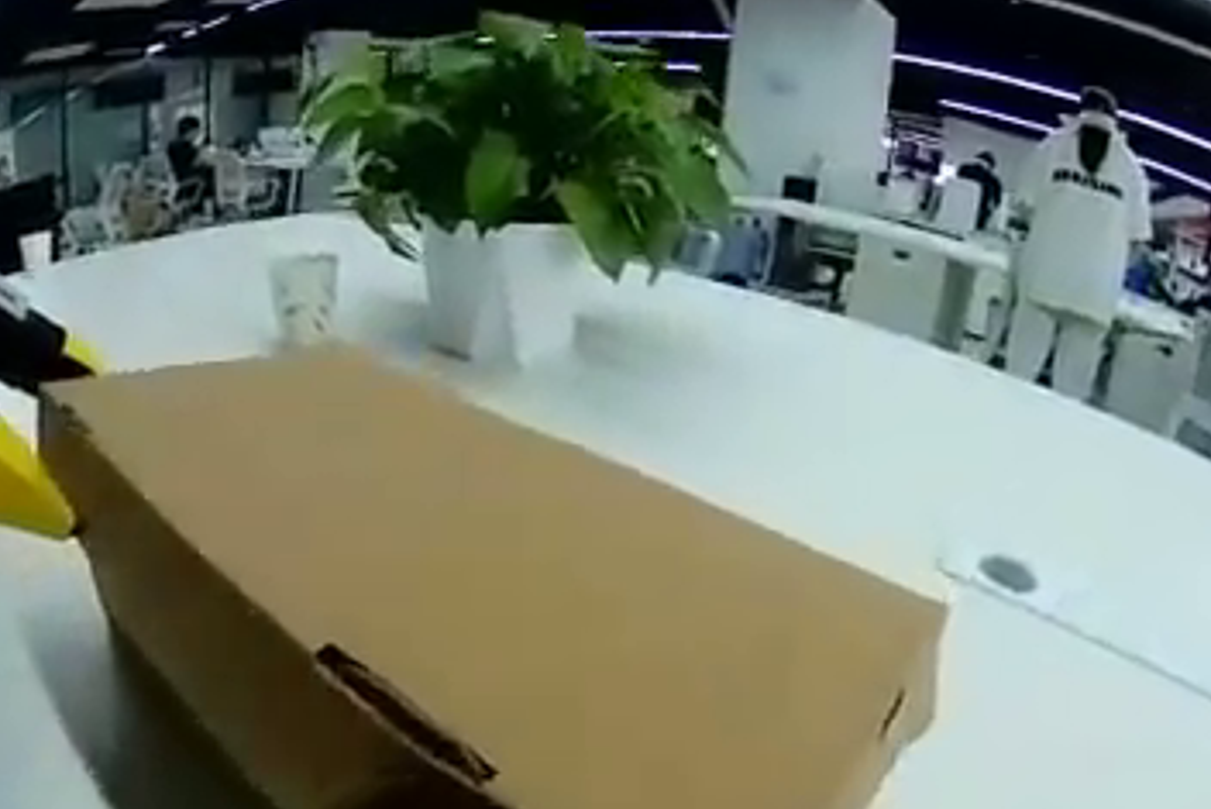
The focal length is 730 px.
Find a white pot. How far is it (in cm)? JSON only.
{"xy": [504, 287], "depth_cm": 59.0}
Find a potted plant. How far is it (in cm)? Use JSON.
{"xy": [510, 142], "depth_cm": 47.1}
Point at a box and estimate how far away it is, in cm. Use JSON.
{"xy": [572, 704], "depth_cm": 11.3}
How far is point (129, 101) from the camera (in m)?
5.106
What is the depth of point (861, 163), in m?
4.667
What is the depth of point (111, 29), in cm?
451.0
